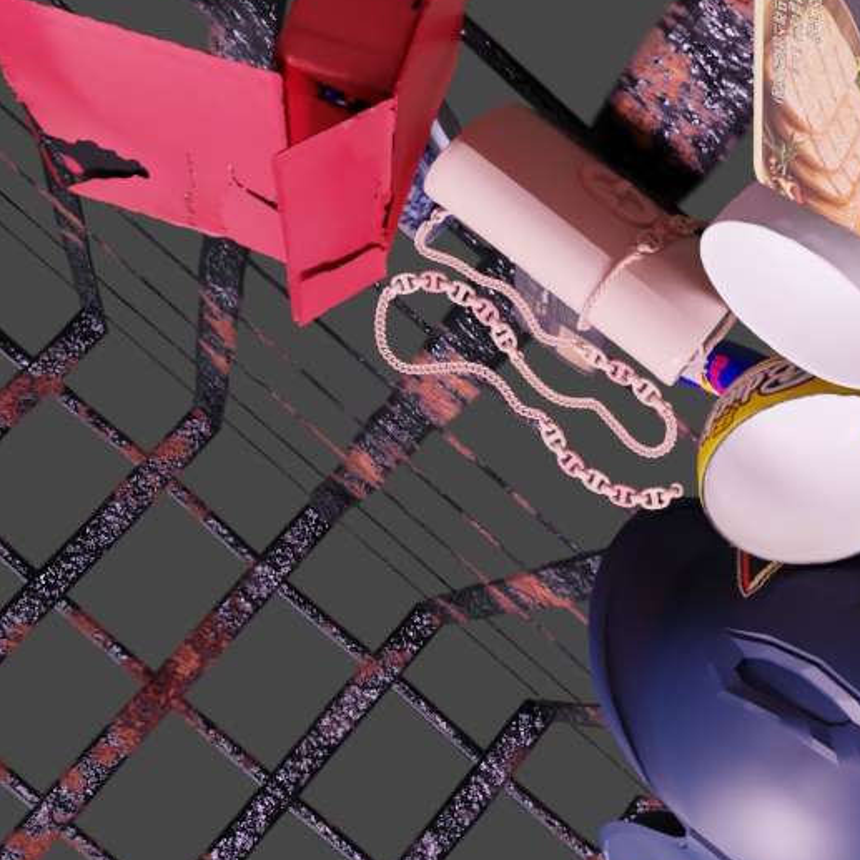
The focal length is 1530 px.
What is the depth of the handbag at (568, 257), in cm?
77.1
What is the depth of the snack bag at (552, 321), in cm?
97.3
